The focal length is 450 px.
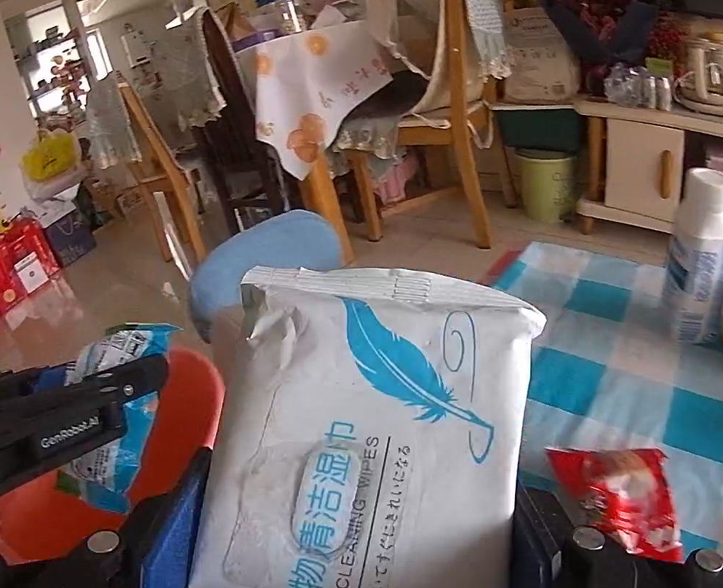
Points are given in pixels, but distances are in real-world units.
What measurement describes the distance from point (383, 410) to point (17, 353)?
7.380 feet

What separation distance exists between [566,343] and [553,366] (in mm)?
30

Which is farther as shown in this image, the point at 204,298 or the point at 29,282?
the point at 29,282

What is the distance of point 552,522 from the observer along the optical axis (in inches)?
3.12

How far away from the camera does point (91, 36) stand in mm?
3328

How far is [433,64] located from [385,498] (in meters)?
1.286

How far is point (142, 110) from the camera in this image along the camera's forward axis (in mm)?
1396

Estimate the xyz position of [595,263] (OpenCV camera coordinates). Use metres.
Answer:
(0.236, -0.035, 0.407)

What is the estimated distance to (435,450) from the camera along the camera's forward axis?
9.6 cm

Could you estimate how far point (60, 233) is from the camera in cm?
242.5

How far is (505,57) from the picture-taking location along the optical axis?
1.196 m

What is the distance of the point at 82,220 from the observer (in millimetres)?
2563

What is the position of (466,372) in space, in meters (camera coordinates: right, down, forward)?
(0.025, 0.019, 0.104)

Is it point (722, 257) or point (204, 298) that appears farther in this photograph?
point (204, 298)

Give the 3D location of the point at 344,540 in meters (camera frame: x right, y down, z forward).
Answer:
(-0.003, 0.052, 0.084)

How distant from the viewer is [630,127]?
1045mm

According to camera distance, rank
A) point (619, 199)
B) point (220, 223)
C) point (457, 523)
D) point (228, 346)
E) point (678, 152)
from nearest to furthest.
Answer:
1. point (457, 523)
2. point (228, 346)
3. point (678, 152)
4. point (619, 199)
5. point (220, 223)

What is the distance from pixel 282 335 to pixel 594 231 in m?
1.473

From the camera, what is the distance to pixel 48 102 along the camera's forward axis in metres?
2.901

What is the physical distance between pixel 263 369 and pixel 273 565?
1.84 inches

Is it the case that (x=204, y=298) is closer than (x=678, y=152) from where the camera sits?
Yes

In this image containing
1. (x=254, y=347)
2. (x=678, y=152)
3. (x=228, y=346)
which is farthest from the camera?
(x=678, y=152)

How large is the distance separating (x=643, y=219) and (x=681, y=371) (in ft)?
3.665
